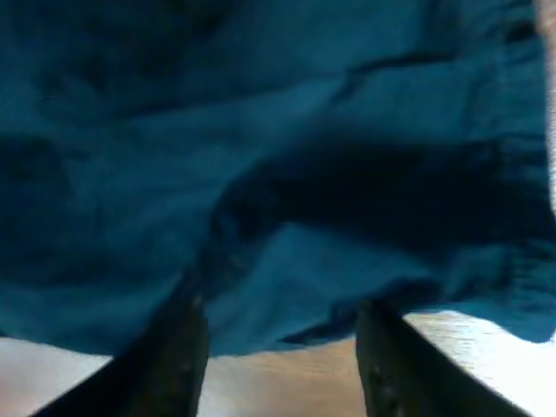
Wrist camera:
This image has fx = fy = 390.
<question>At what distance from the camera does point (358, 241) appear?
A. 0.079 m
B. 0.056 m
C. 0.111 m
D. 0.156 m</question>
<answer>D</answer>
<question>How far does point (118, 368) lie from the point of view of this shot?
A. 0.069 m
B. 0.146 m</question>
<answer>A</answer>
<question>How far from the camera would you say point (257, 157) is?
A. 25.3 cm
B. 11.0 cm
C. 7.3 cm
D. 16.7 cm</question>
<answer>D</answer>
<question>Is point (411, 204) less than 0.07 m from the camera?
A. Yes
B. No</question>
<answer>B</answer>
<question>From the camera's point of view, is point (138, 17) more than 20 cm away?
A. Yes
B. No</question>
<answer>B</answer>
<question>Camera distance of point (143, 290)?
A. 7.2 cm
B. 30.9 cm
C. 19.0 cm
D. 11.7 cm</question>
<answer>C</answer>
